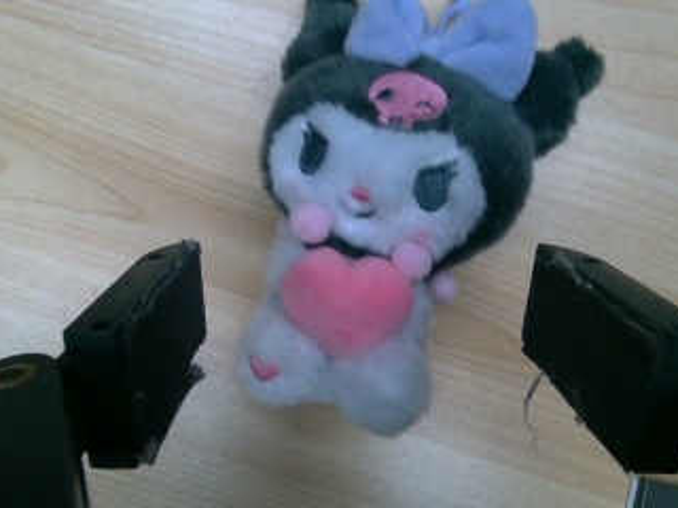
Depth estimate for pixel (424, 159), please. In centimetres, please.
about 10.9 centimetres

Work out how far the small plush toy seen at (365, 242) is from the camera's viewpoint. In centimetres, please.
about 11.4 centimetres

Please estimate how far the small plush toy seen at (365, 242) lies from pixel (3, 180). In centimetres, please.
about 12.4 centimetres

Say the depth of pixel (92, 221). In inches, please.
about 5.9 inches

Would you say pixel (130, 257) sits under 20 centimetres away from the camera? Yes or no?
yes

